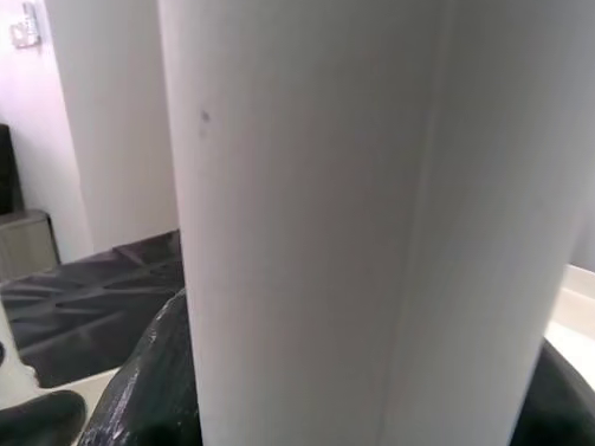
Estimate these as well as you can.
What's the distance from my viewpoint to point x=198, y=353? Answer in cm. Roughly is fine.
5 centimetres.
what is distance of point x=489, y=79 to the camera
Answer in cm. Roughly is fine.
About 4 centimetres.
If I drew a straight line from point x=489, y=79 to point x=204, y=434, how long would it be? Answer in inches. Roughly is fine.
Somewhere around 2 inches.
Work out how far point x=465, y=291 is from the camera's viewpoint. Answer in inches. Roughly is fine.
Maybe 2 inches.
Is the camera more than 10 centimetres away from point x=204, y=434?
No
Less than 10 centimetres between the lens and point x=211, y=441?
Yes
